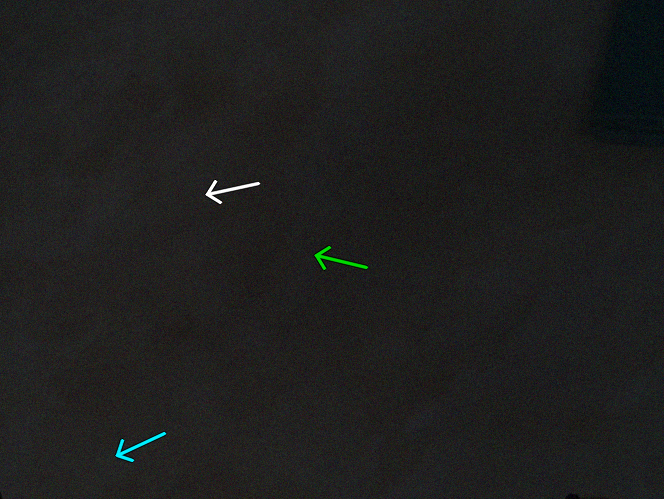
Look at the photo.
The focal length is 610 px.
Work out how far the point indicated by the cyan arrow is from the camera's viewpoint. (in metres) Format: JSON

{"estimate_m": 0.264}

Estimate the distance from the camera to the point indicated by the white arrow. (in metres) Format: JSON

{"estimate_m": 0.299}

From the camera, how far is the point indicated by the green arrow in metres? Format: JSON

{"estimate_m": 0.262}

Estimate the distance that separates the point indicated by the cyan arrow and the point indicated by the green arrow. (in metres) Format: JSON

{"estimate_m": 0.130}

